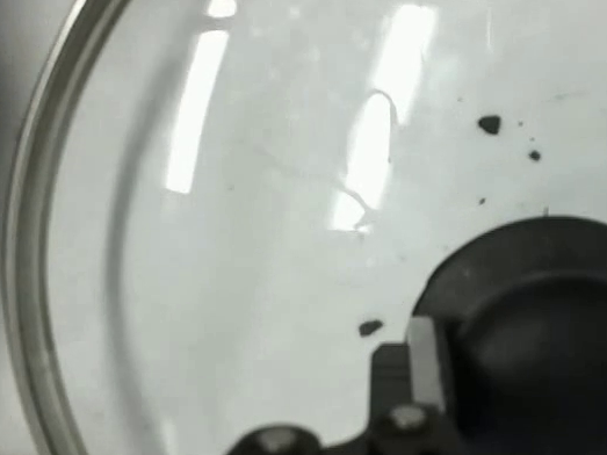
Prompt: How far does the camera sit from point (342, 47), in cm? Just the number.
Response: 23.0

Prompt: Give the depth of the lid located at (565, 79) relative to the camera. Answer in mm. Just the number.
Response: 220

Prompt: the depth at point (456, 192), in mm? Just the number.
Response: 230

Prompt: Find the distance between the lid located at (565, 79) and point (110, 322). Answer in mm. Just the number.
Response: 145

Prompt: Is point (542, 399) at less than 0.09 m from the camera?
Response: nope

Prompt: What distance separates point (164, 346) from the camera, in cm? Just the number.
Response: 25.3

